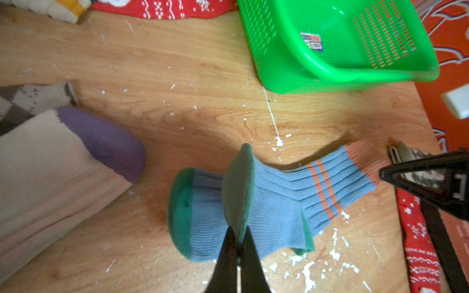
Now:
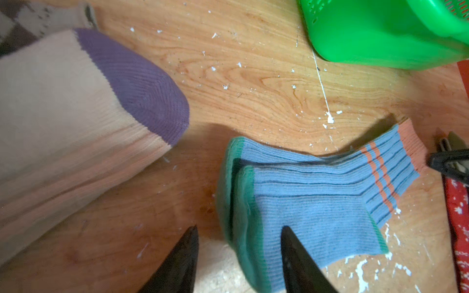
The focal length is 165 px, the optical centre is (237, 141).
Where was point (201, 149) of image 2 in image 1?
[161, 181]
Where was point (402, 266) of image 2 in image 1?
[350, 265]
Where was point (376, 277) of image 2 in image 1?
[323, 277]
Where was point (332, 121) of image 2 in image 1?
[281, 144]
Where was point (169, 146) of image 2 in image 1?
[130, 183]
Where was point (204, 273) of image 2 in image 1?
[162, 281]
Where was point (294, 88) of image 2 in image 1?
[245, 120]
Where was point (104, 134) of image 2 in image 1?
[79, 179]
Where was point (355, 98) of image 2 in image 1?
[304, 121]
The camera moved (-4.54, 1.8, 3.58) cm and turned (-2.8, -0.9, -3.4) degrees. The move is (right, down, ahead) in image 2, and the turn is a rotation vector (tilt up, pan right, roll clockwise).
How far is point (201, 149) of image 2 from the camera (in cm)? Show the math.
In image 1: (161, 181)
Lens distortion: small
Corrected for the turn = (161, 181) rotated by (2.8, 0.9, 3.4) degrees = (163, 168)
Shift in x = 163 - 201 = -38 px
Pixels from centre = 163 - 237 = -74 px
Depth = (focal length * move right - pixels from centre * move ahead) / shift = (165 * (-4.54) - (-74) * 3.58) / (-38) = (-749.1 - (-264.92)) / (-38) = -484.18 / (-38) = 12.7 cm
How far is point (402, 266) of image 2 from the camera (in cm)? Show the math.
In image 1: (350, 265)
Lens distortion: small, but non-square pixels can throw off triangulation
Depth: about 19.1 cm
